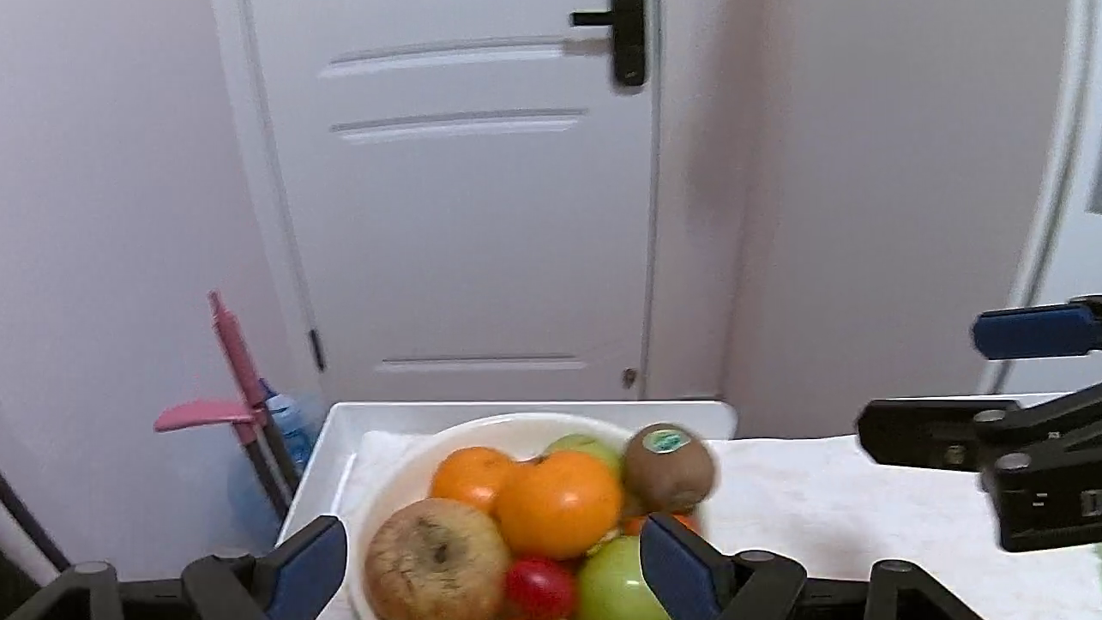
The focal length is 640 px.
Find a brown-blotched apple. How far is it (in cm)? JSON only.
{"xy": [436, 578], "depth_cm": 28.3}
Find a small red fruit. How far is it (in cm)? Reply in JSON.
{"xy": [541, 586], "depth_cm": 28.2}
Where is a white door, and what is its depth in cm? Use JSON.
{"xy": [468, 89], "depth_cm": 111.0}
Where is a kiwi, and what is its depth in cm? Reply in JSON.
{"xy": [670, 466], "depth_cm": 32.1}
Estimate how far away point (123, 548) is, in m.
0.805
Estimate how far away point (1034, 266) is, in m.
0.393
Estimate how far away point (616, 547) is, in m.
0.299
